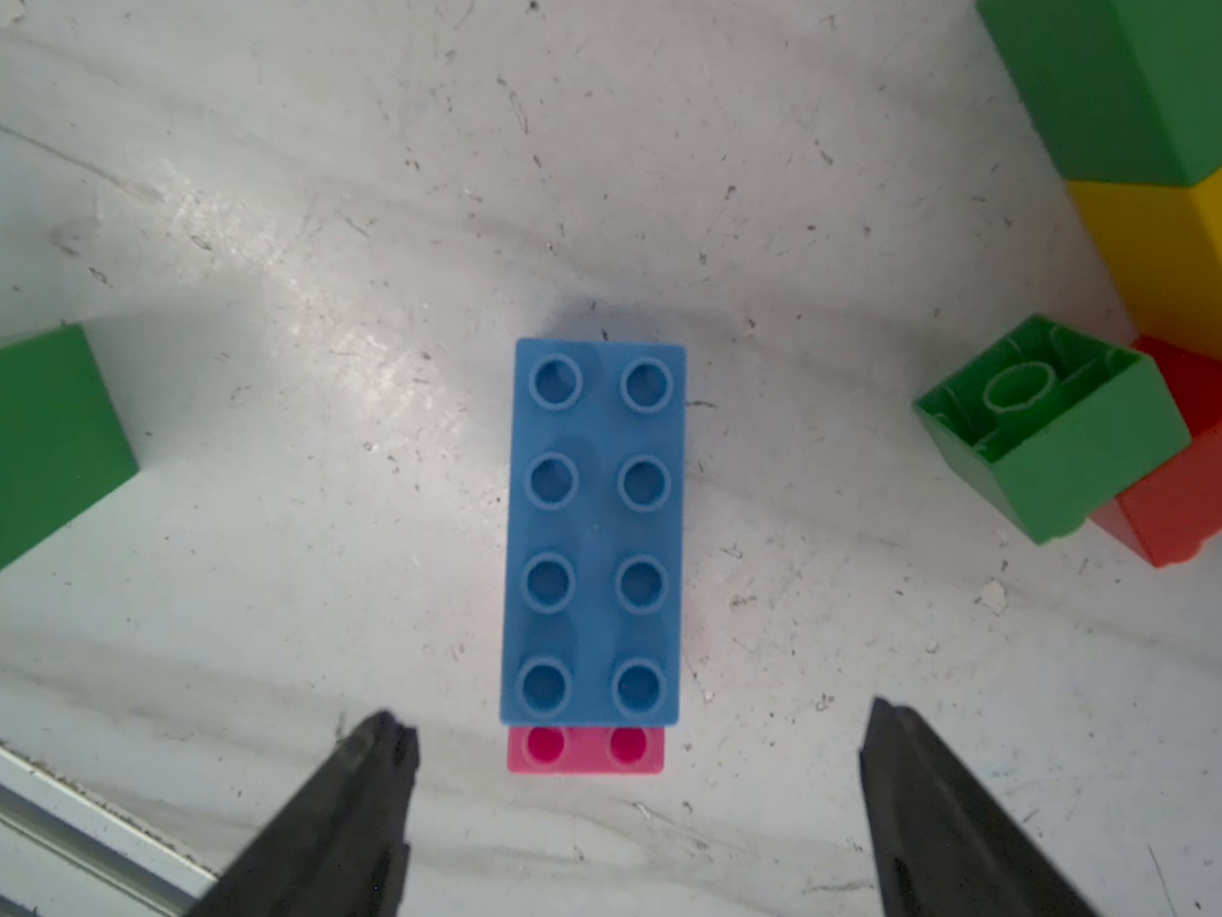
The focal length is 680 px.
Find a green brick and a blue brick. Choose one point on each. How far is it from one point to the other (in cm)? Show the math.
Green brick: at (1173, 22), depth ≈ 10.3 cm
Blue brick: at (592, 631), depth ≈ 11.9 cm
Difference across the image ≈ 12.8 cm
Depth difference = 11.9 - 10.3 = 1.6 cm
Straight-line distance = √(difference across the image² + depth difference²) = √(12.8² + 1.6²) = 12.9 cm
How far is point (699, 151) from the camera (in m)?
0.13
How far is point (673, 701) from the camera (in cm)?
12.0
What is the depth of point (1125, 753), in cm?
18.2
